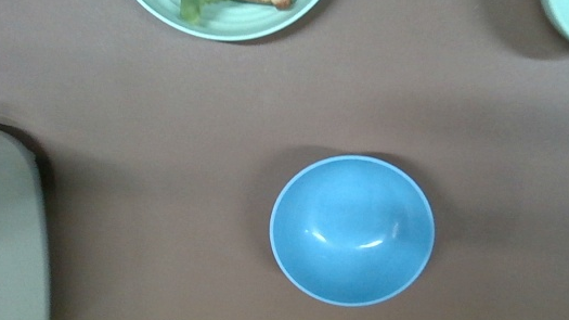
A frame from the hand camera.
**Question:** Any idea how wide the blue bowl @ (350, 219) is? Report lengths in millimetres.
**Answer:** Approx. 138 millimetres

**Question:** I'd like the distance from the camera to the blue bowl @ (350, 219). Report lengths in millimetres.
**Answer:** Approx. 389 millimetres

